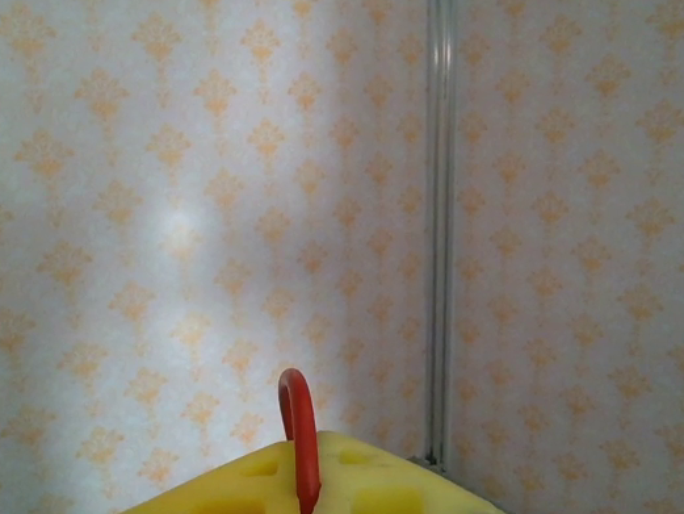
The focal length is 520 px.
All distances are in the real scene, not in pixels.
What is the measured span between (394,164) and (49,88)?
533mm

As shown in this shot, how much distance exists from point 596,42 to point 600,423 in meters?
0.56

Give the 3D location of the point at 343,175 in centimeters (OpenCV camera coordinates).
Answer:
(0.1, -12.8, 82.0)

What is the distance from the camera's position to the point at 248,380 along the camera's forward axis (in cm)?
77.2

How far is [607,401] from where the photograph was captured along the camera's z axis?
31.62 inches

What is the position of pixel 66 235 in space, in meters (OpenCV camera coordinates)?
(-0.315, -0.024, 0.571)

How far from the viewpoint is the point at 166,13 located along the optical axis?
602 mm

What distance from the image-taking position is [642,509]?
79.2cm

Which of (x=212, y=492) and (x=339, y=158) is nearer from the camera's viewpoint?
(x=212, y=492)

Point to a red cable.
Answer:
(299,441)

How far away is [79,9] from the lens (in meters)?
0.54

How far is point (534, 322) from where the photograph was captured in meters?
0.87

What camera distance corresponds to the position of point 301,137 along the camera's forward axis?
757 millimetres

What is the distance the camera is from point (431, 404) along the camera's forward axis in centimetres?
105.4

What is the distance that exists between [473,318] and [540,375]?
150 mm

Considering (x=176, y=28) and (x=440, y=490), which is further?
(x=176, y=28)

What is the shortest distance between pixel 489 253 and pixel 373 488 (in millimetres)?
880
